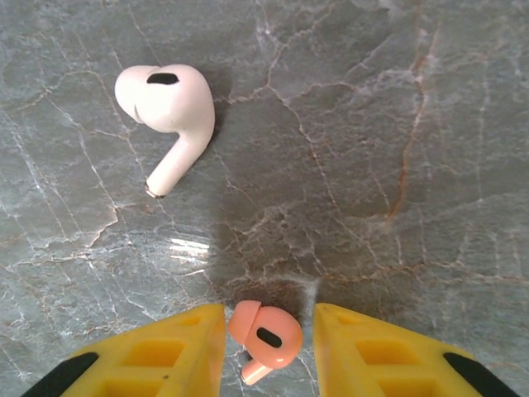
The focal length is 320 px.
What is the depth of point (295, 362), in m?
0.103
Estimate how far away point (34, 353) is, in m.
0.127
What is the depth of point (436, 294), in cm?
8.5
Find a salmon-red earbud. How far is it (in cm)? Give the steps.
Position in the image: (266, 336)
Endpoints: (257, 301), (275, 368)
Apparent span = √((275 − 257)² + (368 − 301)²) = 69 px
True span ≈ 1.8 cm
Depth = focal length × true span ÷ apparent span = 320 × 1.8 ÷ 69 = 8.3 cm
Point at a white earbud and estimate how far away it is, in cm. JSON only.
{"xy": [168, 112], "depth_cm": 6.7}
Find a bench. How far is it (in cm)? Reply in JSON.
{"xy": [397, 165], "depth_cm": 7.5}
